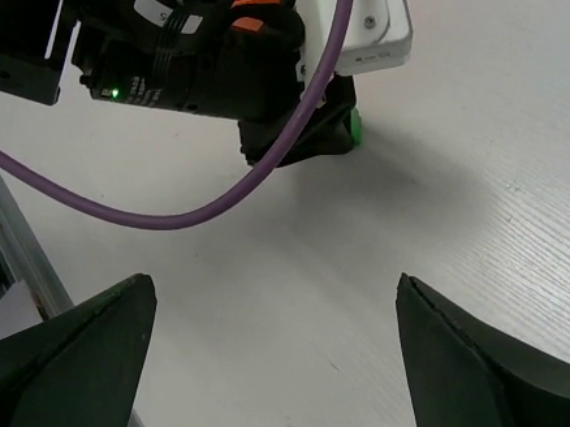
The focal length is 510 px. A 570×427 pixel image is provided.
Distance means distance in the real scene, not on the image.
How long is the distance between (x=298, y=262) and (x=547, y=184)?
0.625 ft

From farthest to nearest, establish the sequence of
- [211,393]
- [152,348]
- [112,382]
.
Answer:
[152,348] > [211,393] > [112,382]

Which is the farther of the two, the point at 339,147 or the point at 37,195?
the point at 37,195

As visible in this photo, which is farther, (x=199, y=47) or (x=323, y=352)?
(x=323, y=352)

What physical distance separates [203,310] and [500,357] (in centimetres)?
37.8

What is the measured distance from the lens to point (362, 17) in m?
0.253

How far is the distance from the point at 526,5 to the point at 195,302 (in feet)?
1.189

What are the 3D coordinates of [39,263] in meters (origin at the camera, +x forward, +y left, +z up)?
(0.586, 0.281, -0.058)

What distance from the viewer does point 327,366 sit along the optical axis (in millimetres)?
368

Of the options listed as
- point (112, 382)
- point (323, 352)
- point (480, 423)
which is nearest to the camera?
point (480, 423)

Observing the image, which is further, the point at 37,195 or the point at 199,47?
the point at 37,195

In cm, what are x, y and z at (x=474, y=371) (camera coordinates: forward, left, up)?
(8.5, -3.2, -2.7)

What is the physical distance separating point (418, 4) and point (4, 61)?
1.104ft

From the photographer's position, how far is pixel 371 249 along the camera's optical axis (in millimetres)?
384

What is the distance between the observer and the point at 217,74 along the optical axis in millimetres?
291

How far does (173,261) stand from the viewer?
0.481 meters

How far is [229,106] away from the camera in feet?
1.010

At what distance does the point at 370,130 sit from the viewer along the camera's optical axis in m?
0.423

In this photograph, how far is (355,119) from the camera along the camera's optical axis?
16.32 inches

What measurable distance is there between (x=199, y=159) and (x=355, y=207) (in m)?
0.184

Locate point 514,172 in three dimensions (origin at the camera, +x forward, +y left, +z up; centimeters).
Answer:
(35.0, -16.0, 2.8)

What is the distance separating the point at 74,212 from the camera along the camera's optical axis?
0.584 m

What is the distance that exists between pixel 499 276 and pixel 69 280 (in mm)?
432
